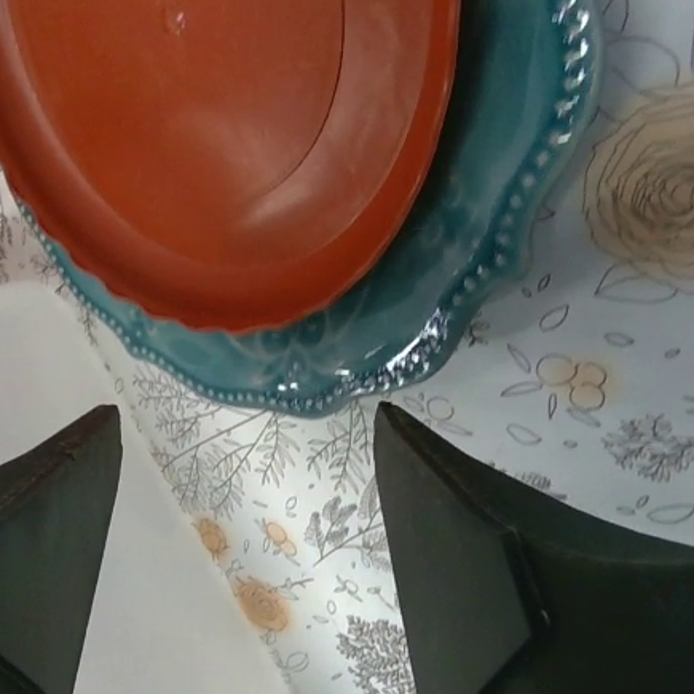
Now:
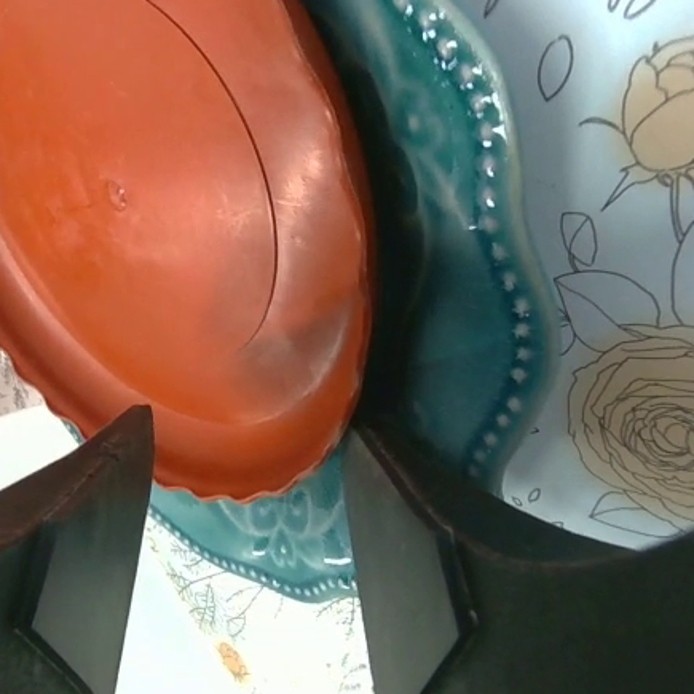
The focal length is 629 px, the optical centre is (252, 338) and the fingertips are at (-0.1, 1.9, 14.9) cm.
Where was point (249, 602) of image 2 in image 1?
[239, 460]
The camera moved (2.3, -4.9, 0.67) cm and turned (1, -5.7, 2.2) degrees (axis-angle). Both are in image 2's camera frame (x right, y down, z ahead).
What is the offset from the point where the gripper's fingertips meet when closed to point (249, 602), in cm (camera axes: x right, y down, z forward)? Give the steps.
Same point in image 1: (239, 460)
Lens distortion: small
With the camera's turn undone = (239, 460) rotated by (-1, 5.7, -2.2) degrees = (307, 471)
Shift in y = 471 - 602 = -131 px
Pixels from centre = 471 - 338 = 133 px
Depth = (focal length · move down - pixels from centre · move ahead) / shift = (629 · (-4.9) - 133 · 0.67) / (-131) = (-3082.1 - 89.11) / (-131) = -3171.21 / (-131) = 24.2 cm
Right of the camera = (x - centre x) · depth / focal length = (249 - 252) · 24.2 / 629 = -0.1 cm
Down from the camera = (y - centre y) · depth / focal length = (602 - 338) · 24.2 / 629 = 10.2 cm
From the fingertips = (right, down, depth) - fingertips = (-0.1, 10.2, 24.2) - (-0.1, 1.9, 14.9) = (0.0, 8.3, 9.3) cm
If I closed now, would that point be between the fingertips? no
